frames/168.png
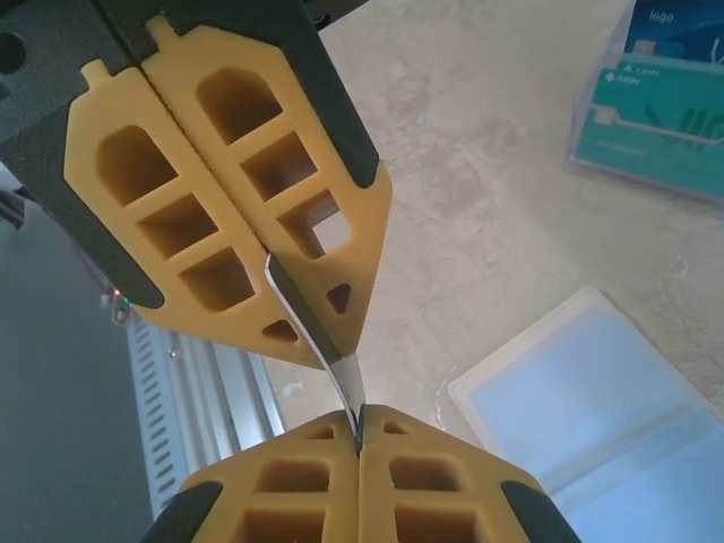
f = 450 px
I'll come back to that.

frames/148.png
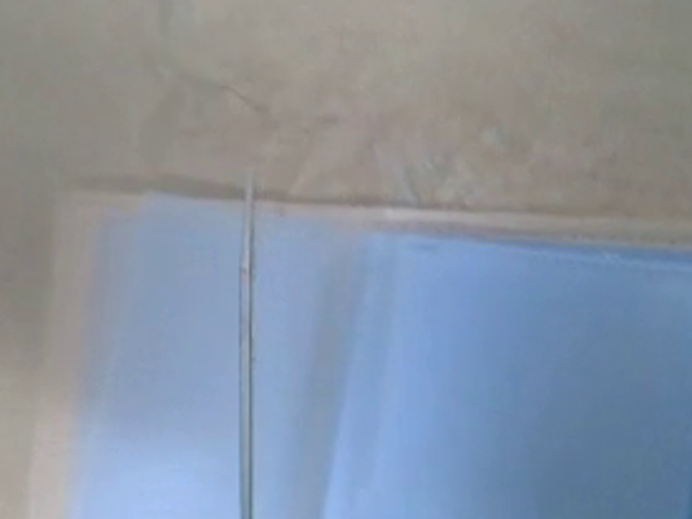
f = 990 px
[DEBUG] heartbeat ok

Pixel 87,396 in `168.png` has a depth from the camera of 43cm.
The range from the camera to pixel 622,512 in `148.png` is 15cm.
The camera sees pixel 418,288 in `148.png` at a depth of 18cm.
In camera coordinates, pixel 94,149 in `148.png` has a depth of 23cm.
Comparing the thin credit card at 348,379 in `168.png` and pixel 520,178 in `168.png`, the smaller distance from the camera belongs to the thin credit card at 348,379 in `168.png`.
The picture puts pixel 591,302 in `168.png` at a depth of 26cm.
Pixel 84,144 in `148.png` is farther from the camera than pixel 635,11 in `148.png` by 7cm.
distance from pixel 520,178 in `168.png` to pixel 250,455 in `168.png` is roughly 29cm
